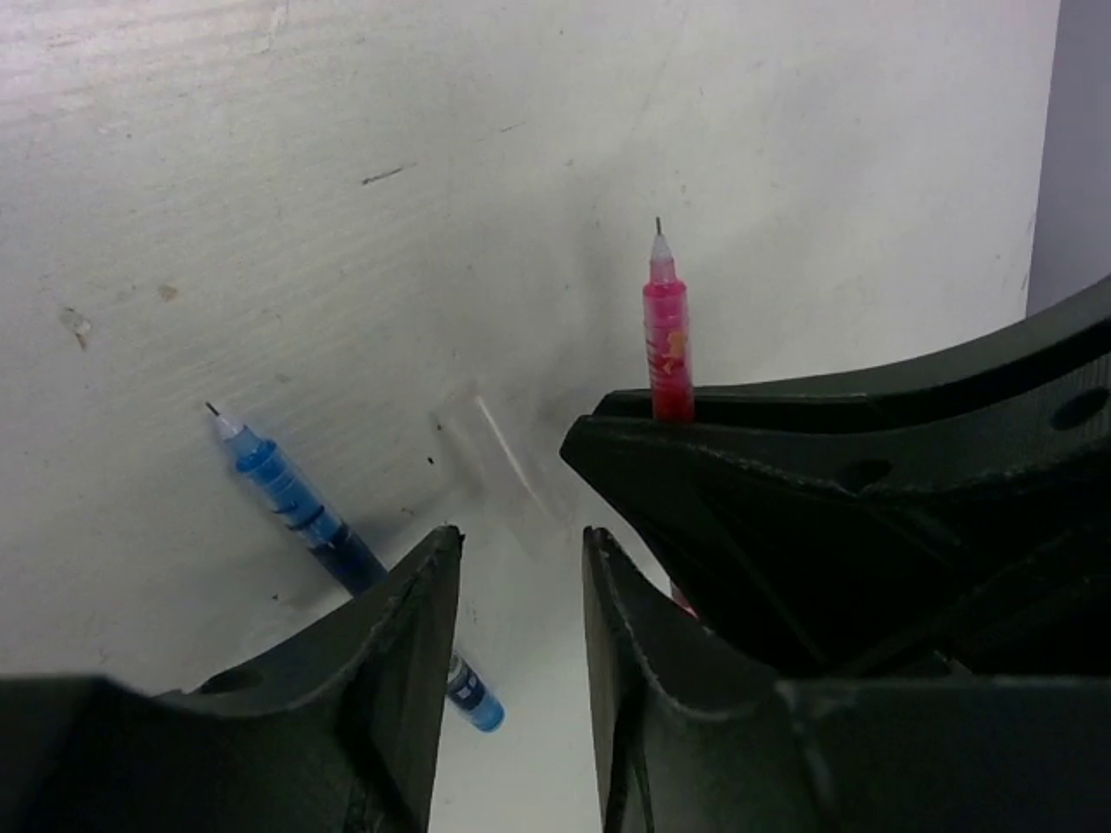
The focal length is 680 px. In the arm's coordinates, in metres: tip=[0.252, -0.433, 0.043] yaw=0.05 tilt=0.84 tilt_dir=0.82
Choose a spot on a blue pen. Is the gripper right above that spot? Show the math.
Blue pen: at (330, 538)
Where the gripper would land: (451, 488)
Error right in the image ≈ -0.034 m
Error up in the image ≈ 0.000 m
Image right, in the arm's axes = (cos(yaw), sin(yaw)) = (cos(0.05), sin(0.05)) = (0.999, 0.050)
Image up, in the arm's axes = (-sin(yaw), cos(yaw)) = (-0.050, 0.999)
Move = error right × image right + error up × image up = -0.034 × (0.999, 0.050) + 0.000 × (-0.050, 0.999) = (-0.034, -0.002) m
Goal = tip + move = (0.252, -0.433) + (-0.034, -0.002) = (0.218, -0.435) m
Length of the move = √((-0.034)² + (-0.002)²) = 0.034 m
Lined up (within 0.02 m)? 0.034 ≥ 0.02, so no
